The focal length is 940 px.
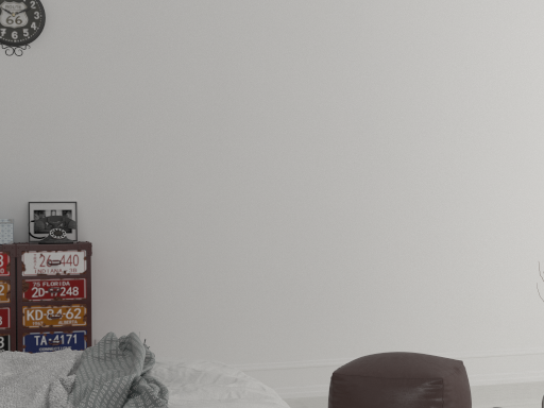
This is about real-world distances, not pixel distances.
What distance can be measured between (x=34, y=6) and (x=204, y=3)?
932mm

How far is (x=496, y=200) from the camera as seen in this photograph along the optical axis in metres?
5.84

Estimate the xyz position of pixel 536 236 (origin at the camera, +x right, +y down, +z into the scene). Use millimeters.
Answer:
(1676, 206, 5904)

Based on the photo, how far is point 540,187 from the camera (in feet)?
19.4

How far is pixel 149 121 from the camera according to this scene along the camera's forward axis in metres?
5.33

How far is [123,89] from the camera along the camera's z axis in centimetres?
530

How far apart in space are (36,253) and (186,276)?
0.88 m

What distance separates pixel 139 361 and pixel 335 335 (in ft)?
8.92

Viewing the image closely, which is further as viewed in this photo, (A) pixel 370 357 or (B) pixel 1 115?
(B) pixel 1 115

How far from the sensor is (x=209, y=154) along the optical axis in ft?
17.7

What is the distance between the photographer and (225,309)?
17.8ft

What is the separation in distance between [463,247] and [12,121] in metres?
2.75

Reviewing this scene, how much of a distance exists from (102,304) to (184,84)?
4.31 feet

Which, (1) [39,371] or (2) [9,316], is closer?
(1) [39,371]

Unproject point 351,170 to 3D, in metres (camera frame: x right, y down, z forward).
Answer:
(0.47, -0.20, 5.61)

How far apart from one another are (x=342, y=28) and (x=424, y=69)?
0.57m

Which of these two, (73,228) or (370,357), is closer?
(370,357)

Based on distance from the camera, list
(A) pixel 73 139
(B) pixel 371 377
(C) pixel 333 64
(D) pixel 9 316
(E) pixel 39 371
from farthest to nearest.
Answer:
(C) pixel 333 64 → (A) pixel 73 139 → (D) pixel 9 316 → (B) pixel 371 377 → (E) pixel 39 371

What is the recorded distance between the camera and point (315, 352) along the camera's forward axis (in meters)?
5.54

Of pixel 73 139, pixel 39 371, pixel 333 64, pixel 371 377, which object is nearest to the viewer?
pixel 39 371

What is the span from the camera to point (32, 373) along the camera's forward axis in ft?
9.79

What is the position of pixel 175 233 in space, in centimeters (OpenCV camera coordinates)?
(-54, 17, 535)

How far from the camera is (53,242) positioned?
4.95 meters
